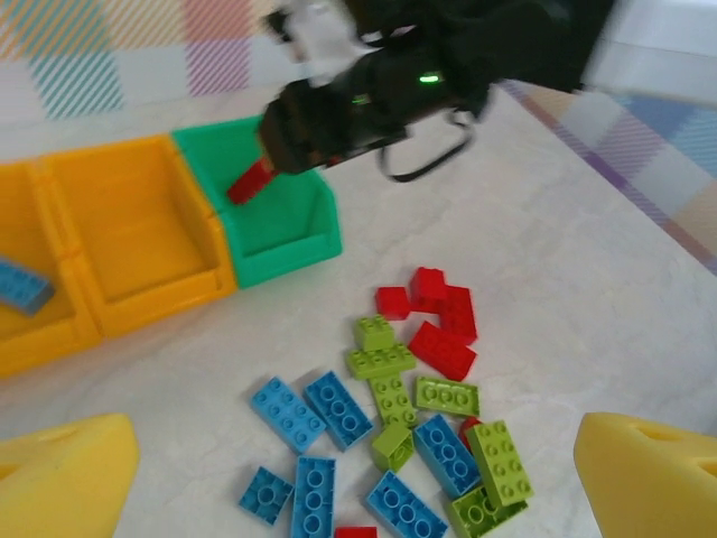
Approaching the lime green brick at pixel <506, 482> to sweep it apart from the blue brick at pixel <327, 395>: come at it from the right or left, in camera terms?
Left.
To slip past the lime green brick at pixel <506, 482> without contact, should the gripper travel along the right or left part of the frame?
Left.
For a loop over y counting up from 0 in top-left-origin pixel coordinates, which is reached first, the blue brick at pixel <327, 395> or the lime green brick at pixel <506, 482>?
The blue brick.
